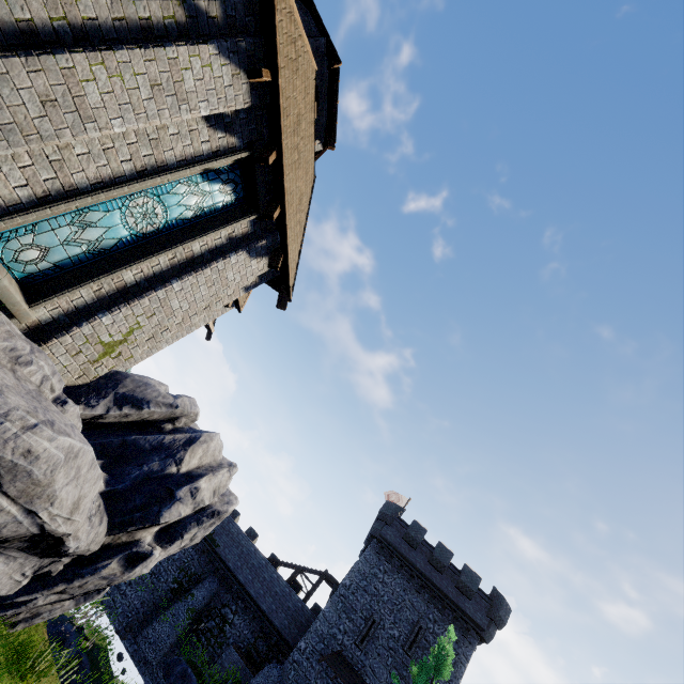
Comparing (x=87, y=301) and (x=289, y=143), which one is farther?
(x=289, y=143)

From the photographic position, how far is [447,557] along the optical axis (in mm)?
27812

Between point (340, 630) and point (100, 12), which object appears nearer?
point (100, 12)

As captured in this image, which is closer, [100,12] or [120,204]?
[100,12]

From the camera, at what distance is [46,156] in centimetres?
491

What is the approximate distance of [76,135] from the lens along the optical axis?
192 inches

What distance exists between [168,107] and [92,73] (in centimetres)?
108

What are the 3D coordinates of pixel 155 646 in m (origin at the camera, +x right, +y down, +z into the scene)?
(-13.69, 22.32, 25.11)

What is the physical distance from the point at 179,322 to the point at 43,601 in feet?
19.6

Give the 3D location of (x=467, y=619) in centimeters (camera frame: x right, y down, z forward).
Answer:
(945, 2087, 2573)

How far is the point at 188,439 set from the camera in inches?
348

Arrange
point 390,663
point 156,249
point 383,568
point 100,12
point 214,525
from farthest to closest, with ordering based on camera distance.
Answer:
point 383,568, point 390,663, point 214,525, point 156,249, point 100,12

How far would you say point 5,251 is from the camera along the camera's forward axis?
527 centimetres

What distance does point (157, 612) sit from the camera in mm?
27422

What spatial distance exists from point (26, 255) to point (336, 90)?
36.7ft

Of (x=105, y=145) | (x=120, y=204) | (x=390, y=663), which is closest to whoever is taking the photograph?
(x=105, y=145)

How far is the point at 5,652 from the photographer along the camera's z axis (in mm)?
6598

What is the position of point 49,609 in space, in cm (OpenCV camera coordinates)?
(-655, 600, 766)

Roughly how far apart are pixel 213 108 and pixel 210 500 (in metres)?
8.58

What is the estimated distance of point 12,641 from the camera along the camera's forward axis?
6852 millimetres

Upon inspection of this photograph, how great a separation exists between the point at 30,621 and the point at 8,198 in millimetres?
8806

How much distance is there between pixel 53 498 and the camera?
14.6 ft

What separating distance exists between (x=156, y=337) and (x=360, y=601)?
27.8 meters
